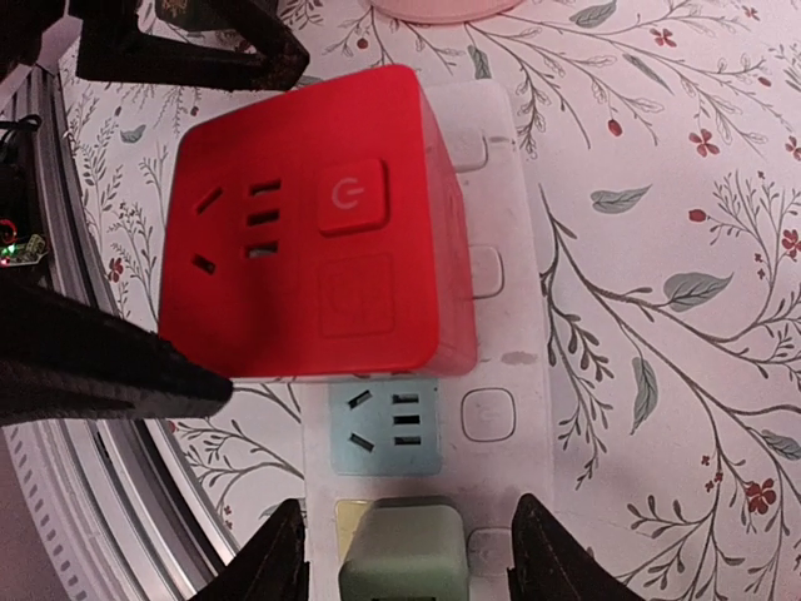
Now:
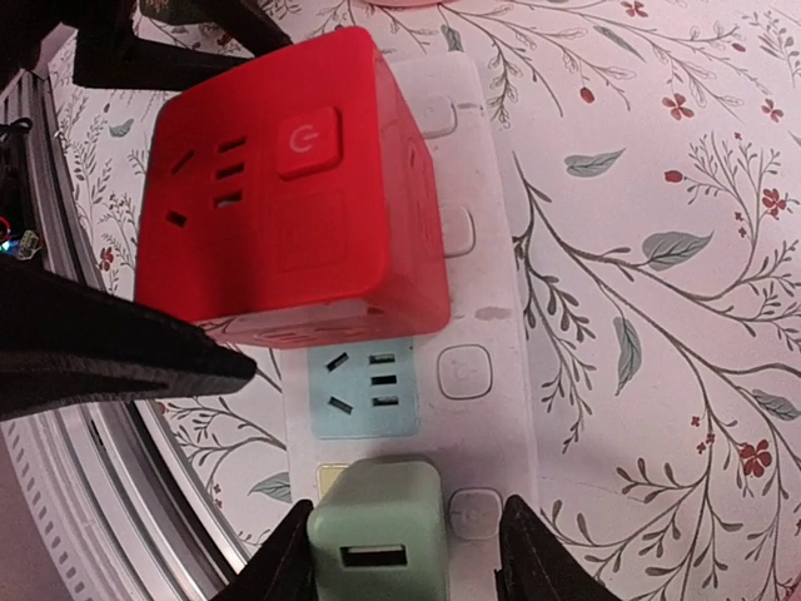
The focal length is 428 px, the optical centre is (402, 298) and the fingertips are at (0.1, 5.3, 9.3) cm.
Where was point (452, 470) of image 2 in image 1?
[472, 509]
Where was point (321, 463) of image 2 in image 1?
[340, 498]
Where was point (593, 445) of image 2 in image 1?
[606, 481]
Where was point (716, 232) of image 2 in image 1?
[736, 273]
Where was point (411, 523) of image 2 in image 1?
[440, 575]
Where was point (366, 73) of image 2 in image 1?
[413, 123]
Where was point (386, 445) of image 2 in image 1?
[406, 483]
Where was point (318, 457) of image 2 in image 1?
[337, 492]
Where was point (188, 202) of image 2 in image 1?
[216, 247]
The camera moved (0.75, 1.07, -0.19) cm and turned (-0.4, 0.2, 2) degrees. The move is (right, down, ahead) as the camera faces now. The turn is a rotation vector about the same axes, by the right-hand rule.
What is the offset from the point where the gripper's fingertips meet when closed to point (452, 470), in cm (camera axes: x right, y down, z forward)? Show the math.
Same point in image 1: (472, 509)
Lens distortion: too large to triangulate
Depth by eye: about 11.4 cm
Right of the camera: about 1.4 cm
Down from the camera: about 4.9 cm
From the fingertips = (right, down, depth) - fingertips = (1.4, 4.9, 11.4) - (0.1, 5.3, 9.3) = (1.3, -0.4, 2.1) cm
Would the fingertips close on that exact spot? no
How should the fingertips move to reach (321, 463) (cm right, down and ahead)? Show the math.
Same point in image 1: (340, 498)
Lens distortion: too large to triangulate
Depth by eye: about 12.2 cm
Right of the camera: about -2.5 cm
Down from the camera: about 5.0 cm
From the fingertips = (right, down, depth) - fingertips = (-2.5, 5.0, 12.2) - (0.1, 5.3, 9.3) = (-2.6, -0.3, 2.9) cm
Would the fingertips close on that exact spot? no
